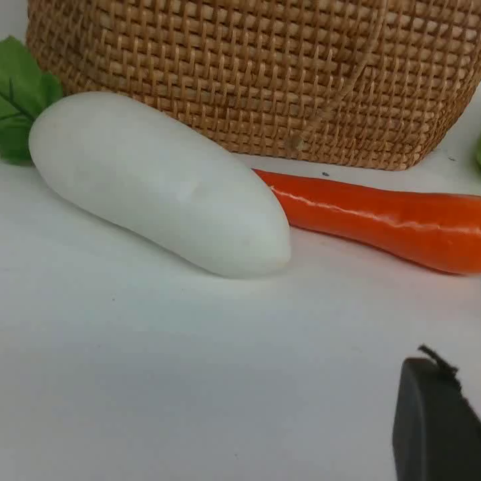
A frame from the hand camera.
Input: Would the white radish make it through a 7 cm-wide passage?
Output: yep
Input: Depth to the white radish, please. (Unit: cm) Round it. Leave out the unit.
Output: 26
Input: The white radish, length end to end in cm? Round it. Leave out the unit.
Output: 13
